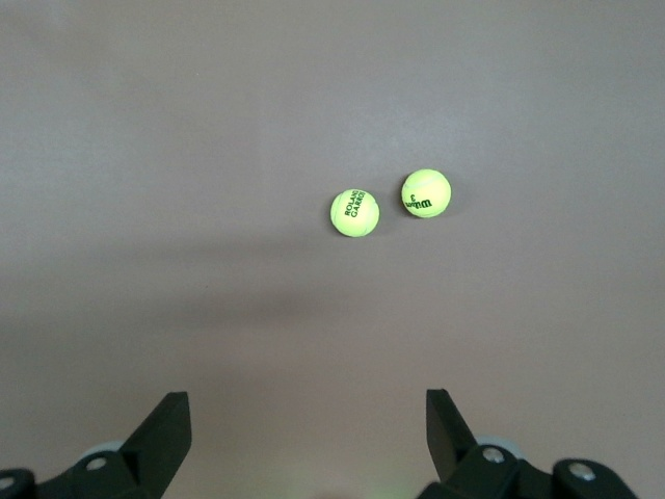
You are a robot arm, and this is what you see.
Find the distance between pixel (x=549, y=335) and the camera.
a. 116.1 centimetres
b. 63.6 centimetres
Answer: b. 63.6 centimetres
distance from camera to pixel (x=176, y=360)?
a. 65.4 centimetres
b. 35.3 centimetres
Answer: a. 65.4 centimetres
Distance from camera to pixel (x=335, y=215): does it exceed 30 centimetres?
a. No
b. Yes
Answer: b. Yes
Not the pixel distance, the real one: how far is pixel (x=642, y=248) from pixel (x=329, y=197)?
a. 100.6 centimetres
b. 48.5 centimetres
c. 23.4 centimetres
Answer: b. 48.5 centimetres
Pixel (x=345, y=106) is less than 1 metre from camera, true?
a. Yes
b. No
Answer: a. Yes
